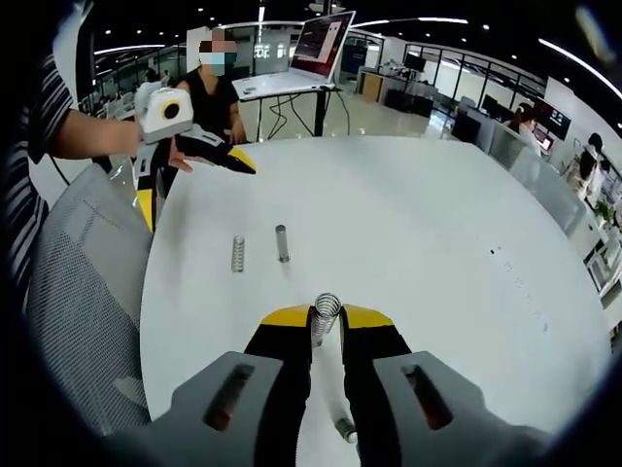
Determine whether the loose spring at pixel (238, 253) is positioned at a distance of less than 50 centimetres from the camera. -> Yes
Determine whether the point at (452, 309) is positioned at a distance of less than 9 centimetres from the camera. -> No
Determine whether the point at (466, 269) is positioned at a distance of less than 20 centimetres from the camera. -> No
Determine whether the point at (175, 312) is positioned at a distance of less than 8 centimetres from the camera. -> No
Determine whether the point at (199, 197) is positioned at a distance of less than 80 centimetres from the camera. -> Yes
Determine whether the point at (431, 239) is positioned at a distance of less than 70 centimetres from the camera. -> Yes
